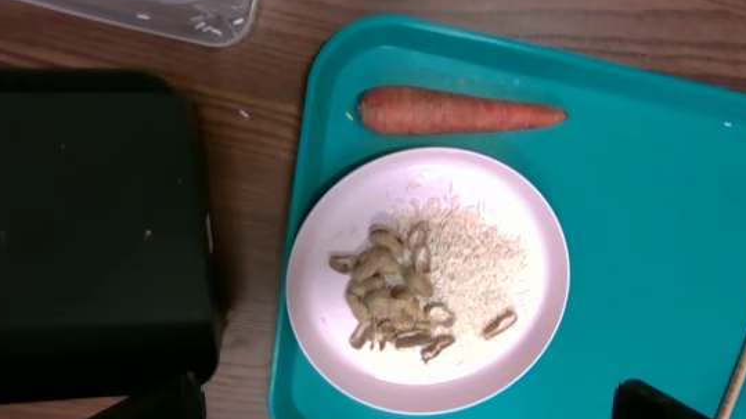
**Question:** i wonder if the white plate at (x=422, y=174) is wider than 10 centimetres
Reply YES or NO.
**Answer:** YES

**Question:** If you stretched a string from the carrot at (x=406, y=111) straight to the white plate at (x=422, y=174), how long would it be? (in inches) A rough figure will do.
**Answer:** 2

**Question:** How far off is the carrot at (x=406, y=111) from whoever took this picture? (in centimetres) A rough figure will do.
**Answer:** 26

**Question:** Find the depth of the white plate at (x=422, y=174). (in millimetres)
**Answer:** 284

